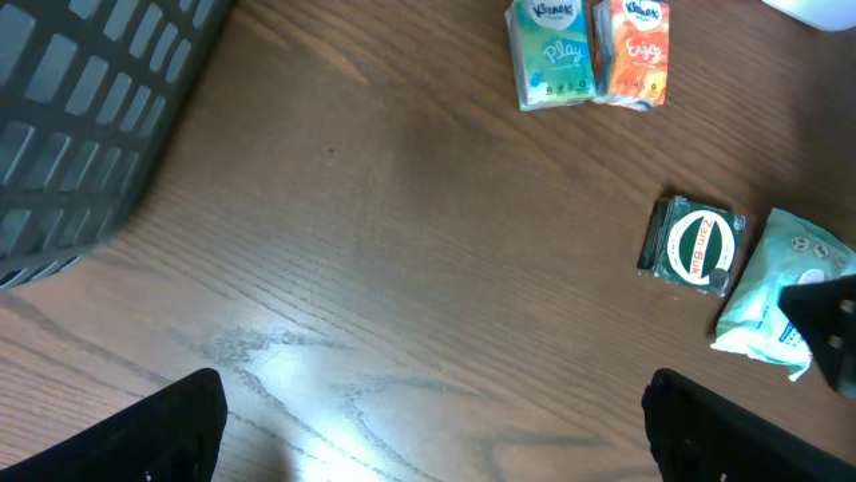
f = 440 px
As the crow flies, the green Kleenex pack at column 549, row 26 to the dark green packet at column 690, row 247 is 19.2 cm.
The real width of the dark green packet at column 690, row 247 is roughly 6.7 cm.
